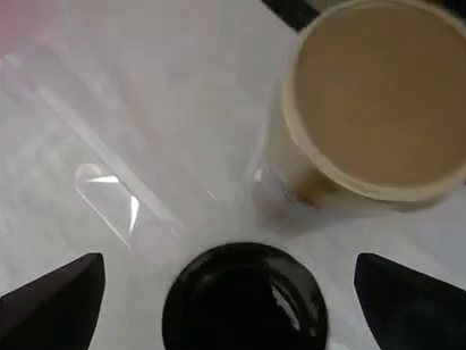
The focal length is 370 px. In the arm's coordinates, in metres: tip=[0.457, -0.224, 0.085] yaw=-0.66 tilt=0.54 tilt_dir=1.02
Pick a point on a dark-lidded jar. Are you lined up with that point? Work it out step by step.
Dark-lidded jar: at (245, 324)
Spot straight below the gripper: (231, 274)
Error right in the picture ≈ 0.007 m
Error up in the picture ≈ -0.026 m
Picture right, in the arm's axes = (cos(yaw), sin(yaw)) = (cos(-0.66), sin(-0.66)) = (0.790, -0.613)
Picture up, in the arm's axes = (-sin(yaw), cos(yaw)) = (0.613, 0.790)
Move = error right * picture right + error up * picture up = 0.007 * (0.790, -0.613) + (-0.026) * (0.613, 0.790) = (-0.010, -0.025) m
Target = tip + move = (0.457, -0.224) + (-0.010, -0.025) = (0.447, -0.249) m
Length of the move = sqrt((-0.010)^2 + (-0.025)^2) = 0.027 m
Lined up (within 0.02 m)? 0.027 >= 0.02, so no
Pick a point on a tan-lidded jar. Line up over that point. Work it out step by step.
Tan-lidded jar: at (392, 102)
Spot straight below the gripper: (231, 274)
Error right in the picture ≈ 0.043 m
Error up in the picture ≈ 0.045 m
Picture right, in the arm's axes = (cos(yaw), sin(yaw)) = (cos(-0.66), sin(-0.66)) = (0.790, -0.613)
Picture up, in the arm's axes = (-sin(yaw), cos(yaw)) = (0.613, 0.790)
Move = error right * picture right + error up * picture up = 0.043 * (0.790, -0.613) + 0.045 * (0.613, 0.790) = (0.062, 0.009) m
Target = tip + move = (0.457, -0.224) + (0.062, 0.009) = (0.519, -0.215) m
Length of the move = sqrt(0.062^2 + 0.009^2) = 0.063 m
Already lined up (within 0.02 m)? 0.063 >= 0.02, so no
